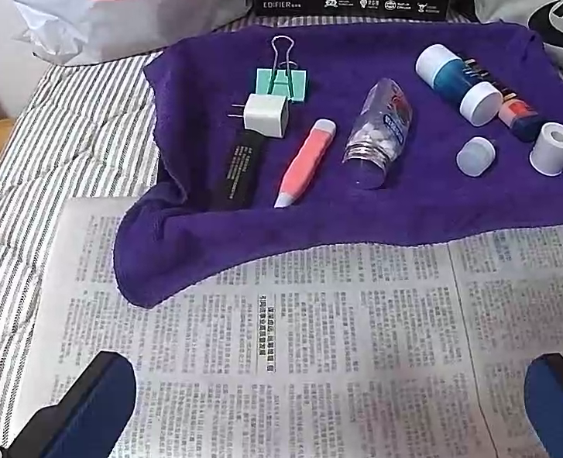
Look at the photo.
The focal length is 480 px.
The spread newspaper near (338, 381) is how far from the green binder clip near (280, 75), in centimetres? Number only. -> 24.8
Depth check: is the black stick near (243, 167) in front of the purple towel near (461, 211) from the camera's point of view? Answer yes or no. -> no
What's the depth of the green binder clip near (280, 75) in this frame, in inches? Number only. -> 14.9
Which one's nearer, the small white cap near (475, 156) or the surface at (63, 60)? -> small white cap near (475, 156)
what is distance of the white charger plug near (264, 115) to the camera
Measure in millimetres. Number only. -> 344
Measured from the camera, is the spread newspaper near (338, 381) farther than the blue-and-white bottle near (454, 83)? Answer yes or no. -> no
